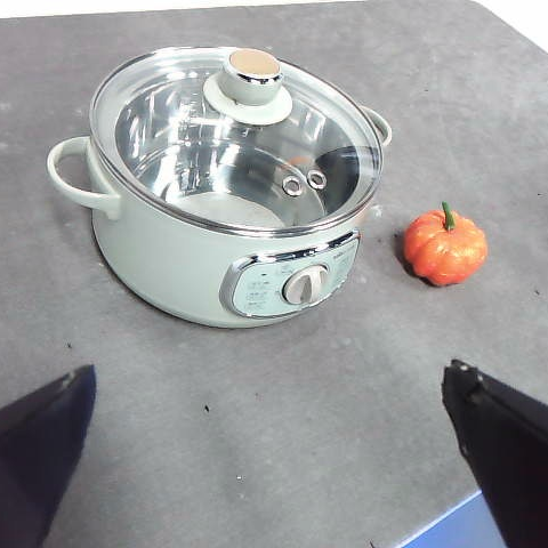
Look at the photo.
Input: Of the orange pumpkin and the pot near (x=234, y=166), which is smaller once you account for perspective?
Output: the orange pumpkin
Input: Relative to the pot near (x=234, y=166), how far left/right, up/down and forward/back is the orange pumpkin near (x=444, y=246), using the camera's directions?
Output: right by 8.3 inches; down by 3.3 inches; back by 0.5 inches
